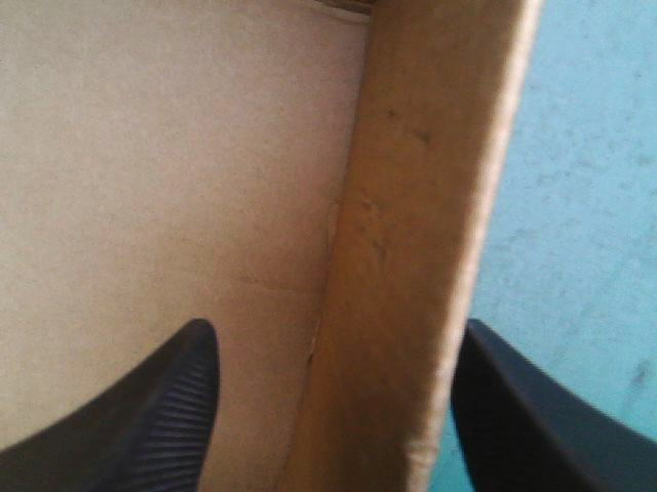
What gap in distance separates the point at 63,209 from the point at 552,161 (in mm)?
165

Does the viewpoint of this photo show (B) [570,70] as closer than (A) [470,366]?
No

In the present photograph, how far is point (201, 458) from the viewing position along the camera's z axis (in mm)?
110

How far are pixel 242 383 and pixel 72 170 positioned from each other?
0.091 m

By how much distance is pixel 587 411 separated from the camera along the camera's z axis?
3.19 inches

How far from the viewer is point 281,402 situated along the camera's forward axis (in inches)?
7.00

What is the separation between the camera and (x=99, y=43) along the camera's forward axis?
0.162 meters

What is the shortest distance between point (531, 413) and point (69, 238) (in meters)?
0.147

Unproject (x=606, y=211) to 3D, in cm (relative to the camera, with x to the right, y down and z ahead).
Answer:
(9.7, -0.4, 17.9)

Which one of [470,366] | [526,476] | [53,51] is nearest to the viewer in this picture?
[526,476]

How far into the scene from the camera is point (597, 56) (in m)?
0.173

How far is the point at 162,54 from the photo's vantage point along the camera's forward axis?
163mm

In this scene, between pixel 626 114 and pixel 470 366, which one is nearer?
pixel 470 366

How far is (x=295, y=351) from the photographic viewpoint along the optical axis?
6.94 inches

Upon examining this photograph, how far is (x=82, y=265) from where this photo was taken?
0.168m

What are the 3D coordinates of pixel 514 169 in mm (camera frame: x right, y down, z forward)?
(64, -18, 175)

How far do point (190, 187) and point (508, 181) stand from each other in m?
0.108

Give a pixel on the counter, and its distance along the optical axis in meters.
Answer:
(585, 154), 0.176 meters
